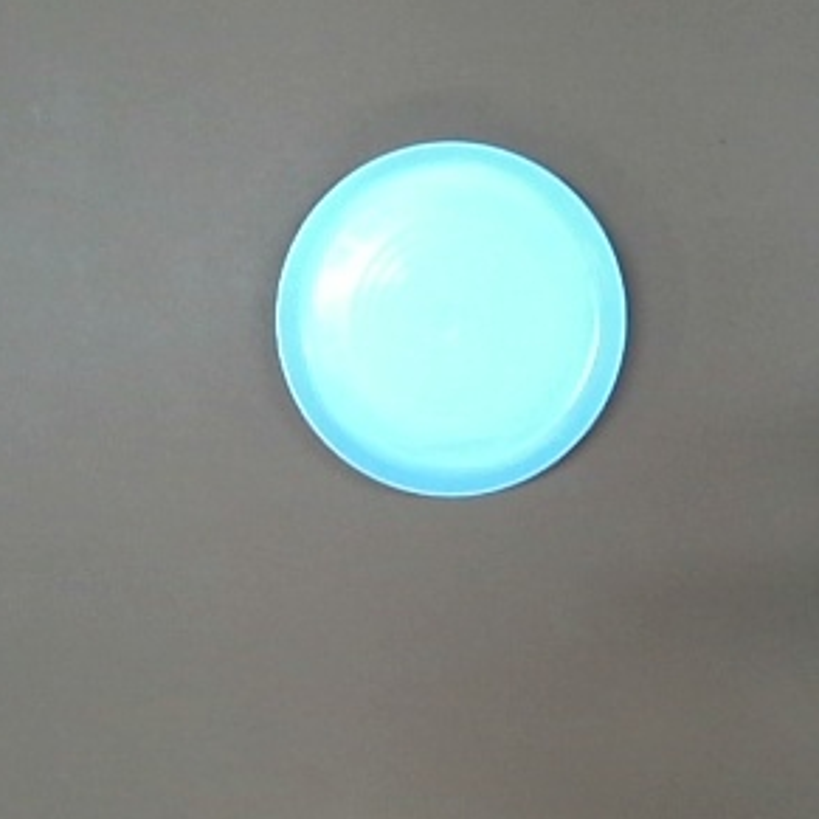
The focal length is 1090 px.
> I'm curious how wide the blue plate at 448,291 is.
18.6 centimetres
